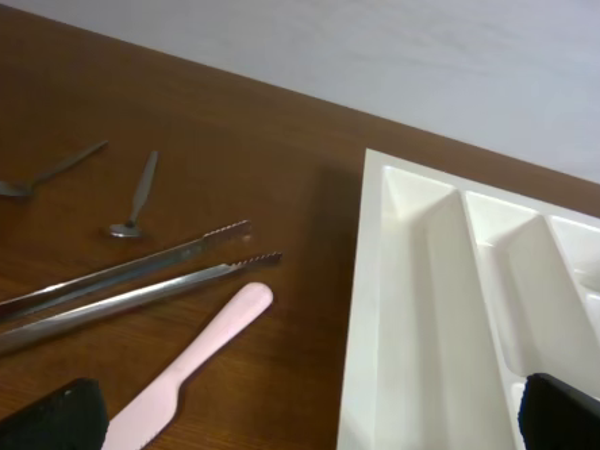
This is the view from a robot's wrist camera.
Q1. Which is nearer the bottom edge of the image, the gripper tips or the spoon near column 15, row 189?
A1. the gripper tips

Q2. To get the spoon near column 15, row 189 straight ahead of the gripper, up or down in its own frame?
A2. down

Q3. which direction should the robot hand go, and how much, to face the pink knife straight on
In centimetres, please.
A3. left: 8.9 centimetres and down: 10.7 centimetres

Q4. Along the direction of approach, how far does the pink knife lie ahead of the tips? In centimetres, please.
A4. roughly 8.8 centimetres

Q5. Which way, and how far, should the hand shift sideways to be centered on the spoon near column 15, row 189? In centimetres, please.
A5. left: 22.5 centimetres

